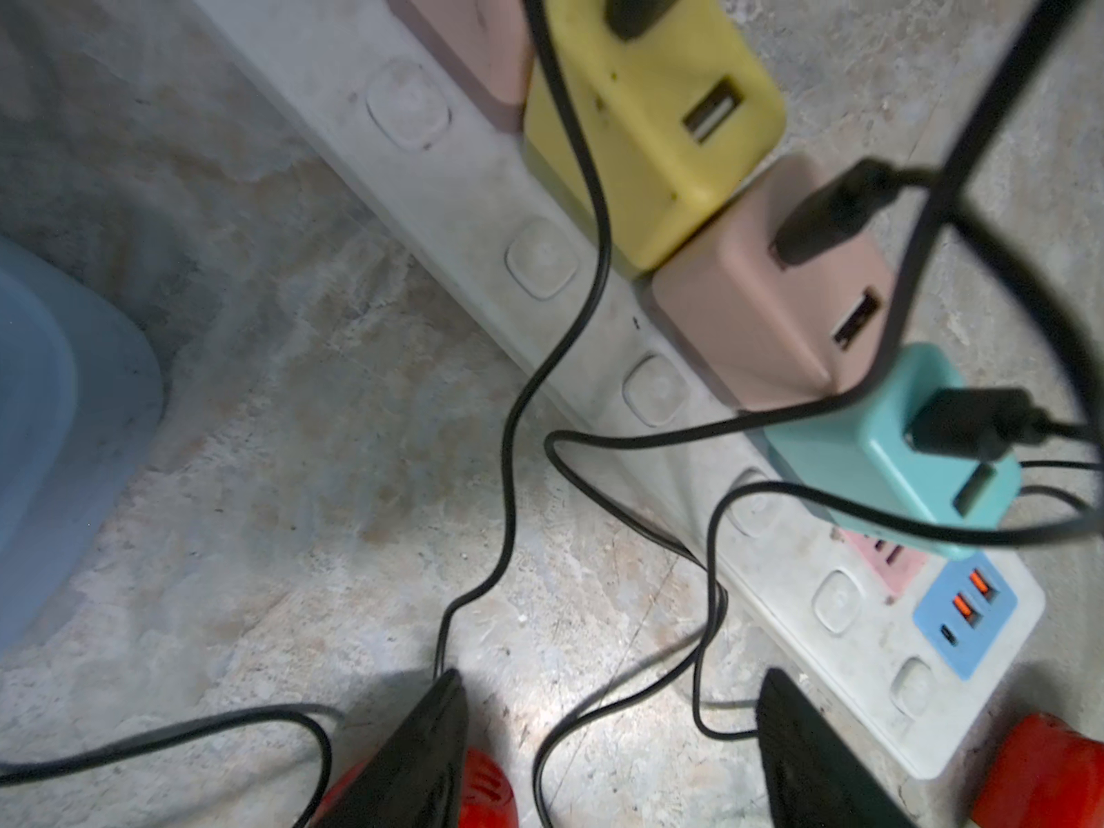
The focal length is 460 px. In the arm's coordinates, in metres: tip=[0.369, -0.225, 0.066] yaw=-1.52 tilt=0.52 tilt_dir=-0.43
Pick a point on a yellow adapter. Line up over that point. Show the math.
Yellow adapter: pixel (678, 99)
Where the gripper would land: (567, 587)
Error right in the picture: about 0.005 m
Error up in the picture: about 0.099 m
Picture right, in the arm's axes = (cos(yaw), sin(yaw)) = (cos(-1.52), sin(-1.52)) = (0.051, -0.999)
Picture up, in the arm's axes = (-sin(yaw), cos(yaw)) = (0.999, 0.051)
Move = error right * picture right + error up * picture up = 0.005 * (0.051, -0.999) + 0.099 * (0.999, 0.051) = (0.099, 0.000) m
Target = tip + move = (0.369, -0.225) + (0.099, 0.000) = (0.468, -0.225) m
Distance to move = sqrt(0.099^2 + 0.000^2) = 0.099 m
Lined up already (within 0.02 m)? 0.099 >= 0.02, so no
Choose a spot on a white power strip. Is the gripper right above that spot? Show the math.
White power strip: pixel (333, 58)
Where the gripper would land: (567, 587)
Error right in the picture: about -0.057 m
Error up in the picture: about 0.126 m
Picture right, in the arm's axes = (cos(yaw), sin(yaw)) = (cos(-1.52), sin(-1.52)) = (0.051, -0.999)
Picture up, in the arm's axes = (-sin(yaw), cos(yaw)) = (0.999, 0.051)
Move = error right * picture right + error up * picture up = -0.057 * (0.051, -0.999) + 0.126 * (0.999, 0.051) = (0.123, 0.063) m
Target = tip + move = (0.369, -0.225) + (0.123, 0.063) = (0.492, -0.162) m
Distance to move = sqrt(0.123^2 + 0.063^2) = 0.138 m
Lined up (within 0.02 m)? 0.138 >= 0.02, so no
